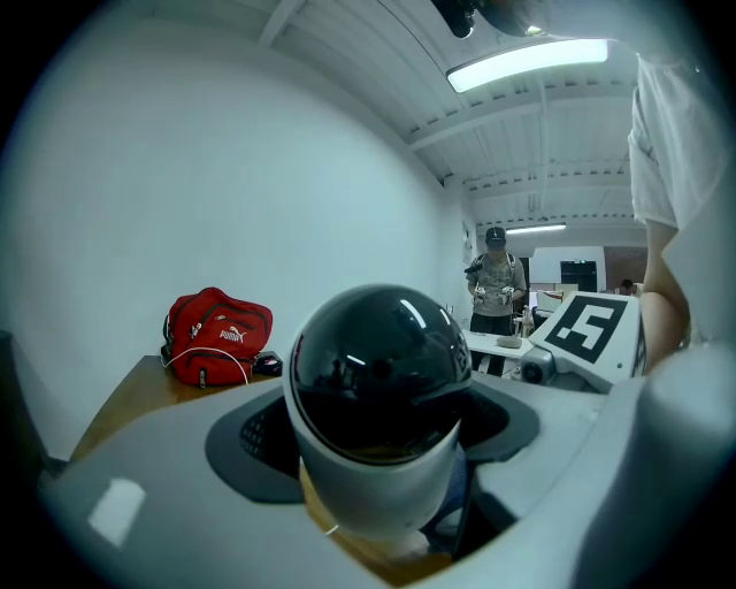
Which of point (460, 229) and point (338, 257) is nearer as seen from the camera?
point (338, 257)

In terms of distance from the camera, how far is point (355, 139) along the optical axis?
108.8 centimetres

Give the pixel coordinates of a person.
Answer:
(495, 289)

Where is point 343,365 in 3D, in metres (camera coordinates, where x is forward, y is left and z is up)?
(0.078, 0.013, -0.035)

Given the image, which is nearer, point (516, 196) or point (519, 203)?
point (516, 196)

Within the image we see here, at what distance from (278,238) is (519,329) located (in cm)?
386.0

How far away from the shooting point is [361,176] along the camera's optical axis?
1149mm

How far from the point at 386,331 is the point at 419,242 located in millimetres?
1795

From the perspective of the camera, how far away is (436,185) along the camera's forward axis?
2.09 m

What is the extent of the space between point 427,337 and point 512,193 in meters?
3.38

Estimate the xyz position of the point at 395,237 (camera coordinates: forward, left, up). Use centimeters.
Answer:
(143.1, -20.1, 46.7)

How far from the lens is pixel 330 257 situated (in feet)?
3.29

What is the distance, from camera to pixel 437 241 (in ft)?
6.71

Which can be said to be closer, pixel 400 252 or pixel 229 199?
pixel 229 199

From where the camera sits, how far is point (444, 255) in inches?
86.00

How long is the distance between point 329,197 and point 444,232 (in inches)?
70.30

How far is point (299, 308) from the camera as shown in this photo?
87.4 cm

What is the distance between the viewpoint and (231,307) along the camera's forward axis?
54.7 centimetres
